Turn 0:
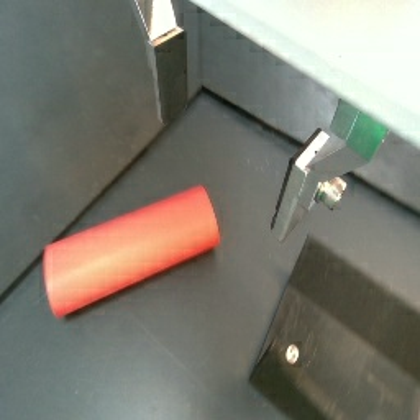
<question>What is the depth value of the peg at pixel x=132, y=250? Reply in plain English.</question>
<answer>Its depth is about 22.4cm.</answer>
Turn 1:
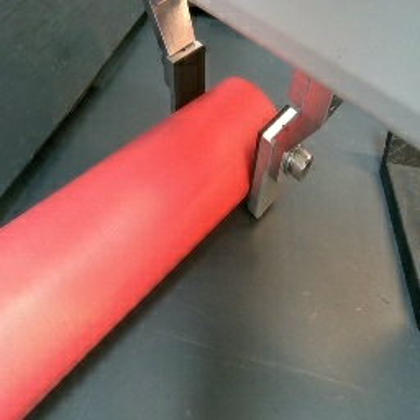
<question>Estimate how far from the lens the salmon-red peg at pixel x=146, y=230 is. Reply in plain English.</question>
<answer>That's 10.5cm.</answer>
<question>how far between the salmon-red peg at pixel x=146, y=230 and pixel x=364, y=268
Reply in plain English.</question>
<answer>Around 10.6cm, point to point.</answer>
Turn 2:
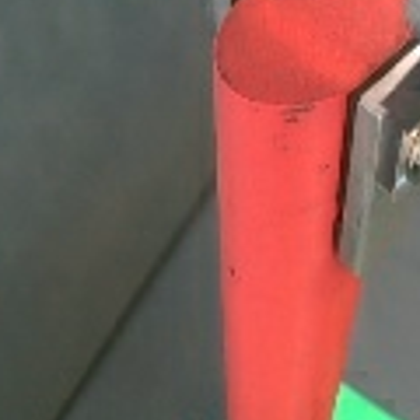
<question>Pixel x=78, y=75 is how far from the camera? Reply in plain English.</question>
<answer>Looks like 42.6cm.</answer>
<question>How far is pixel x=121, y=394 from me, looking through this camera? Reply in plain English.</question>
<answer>Looks like 40.4cm.</answer>
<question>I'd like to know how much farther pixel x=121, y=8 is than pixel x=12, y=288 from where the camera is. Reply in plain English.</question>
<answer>Pixel x=121, y=8 is farther by 7.0cm.</answer>
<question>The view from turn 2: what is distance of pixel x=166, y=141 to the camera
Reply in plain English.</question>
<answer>That's 46.7cm.</answer>
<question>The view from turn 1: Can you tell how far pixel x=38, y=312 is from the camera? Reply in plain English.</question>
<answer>8.7cm from the camera.</answer>
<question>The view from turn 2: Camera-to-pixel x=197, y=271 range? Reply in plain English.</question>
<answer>About 45.3cm.</answer>
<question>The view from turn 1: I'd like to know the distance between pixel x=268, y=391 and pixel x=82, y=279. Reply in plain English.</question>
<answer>~7.7cm</answer>
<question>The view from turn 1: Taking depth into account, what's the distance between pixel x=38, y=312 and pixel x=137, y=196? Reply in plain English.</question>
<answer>It's about 4.6cm.</answer>
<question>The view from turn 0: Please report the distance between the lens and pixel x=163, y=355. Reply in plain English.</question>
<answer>Somewhere near 21.9cm.</answer>
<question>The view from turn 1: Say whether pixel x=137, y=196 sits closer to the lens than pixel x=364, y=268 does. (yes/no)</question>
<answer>yes</answer>
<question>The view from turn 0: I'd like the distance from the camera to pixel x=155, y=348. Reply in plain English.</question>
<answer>Depth: 22.1cm.</answer>
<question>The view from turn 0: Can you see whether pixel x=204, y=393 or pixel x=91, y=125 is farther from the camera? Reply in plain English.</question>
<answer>Pixel x=91, y=125 is further away.</answer>
